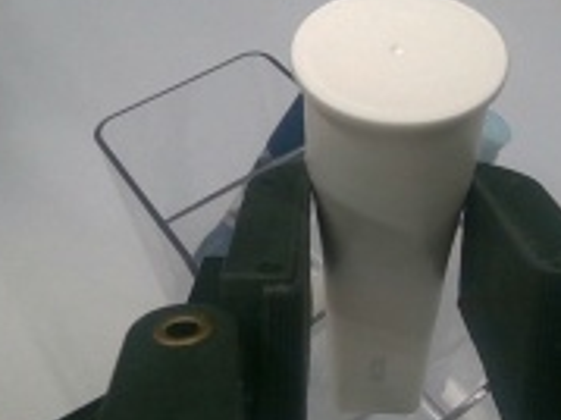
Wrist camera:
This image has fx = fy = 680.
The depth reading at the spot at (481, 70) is 8 centimeters.
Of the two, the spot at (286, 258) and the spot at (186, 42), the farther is the spot at (186, 42).
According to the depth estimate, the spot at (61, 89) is 39 centimeters from the camera.
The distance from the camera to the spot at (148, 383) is 6 centimeters.
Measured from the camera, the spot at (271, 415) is 8 centimeters away.
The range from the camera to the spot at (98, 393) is 26 centimeters.
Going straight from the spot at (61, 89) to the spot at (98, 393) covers 19 centimeters.
